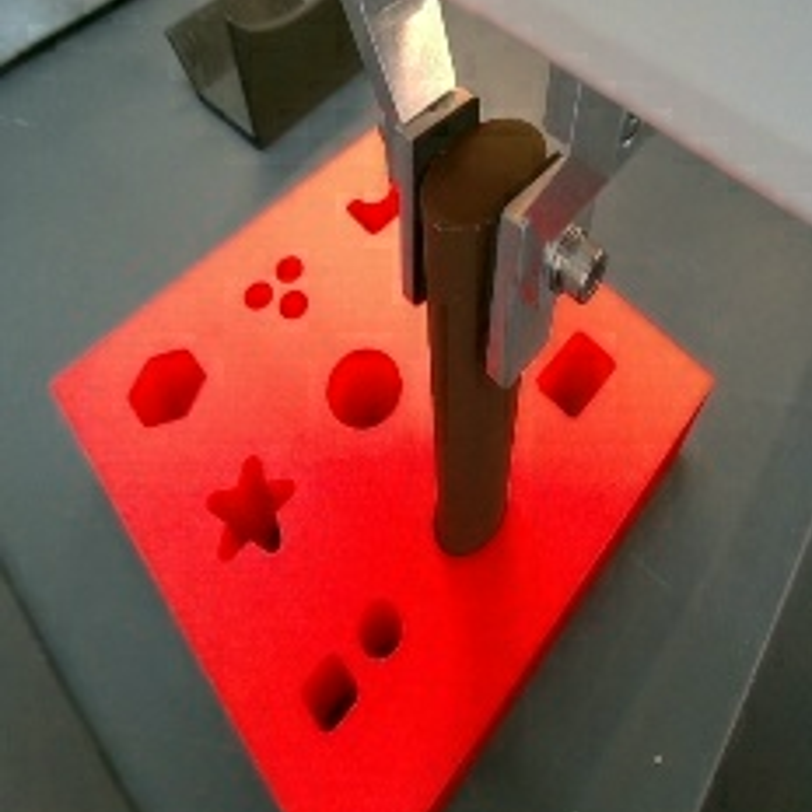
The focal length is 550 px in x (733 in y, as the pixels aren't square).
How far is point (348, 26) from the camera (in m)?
0.422
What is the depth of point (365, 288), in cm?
28.8
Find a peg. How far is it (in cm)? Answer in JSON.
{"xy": [474, 393], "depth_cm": 16.0}
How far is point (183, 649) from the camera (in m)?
0.259
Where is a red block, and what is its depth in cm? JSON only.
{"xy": [211, 498], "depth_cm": 23.9}
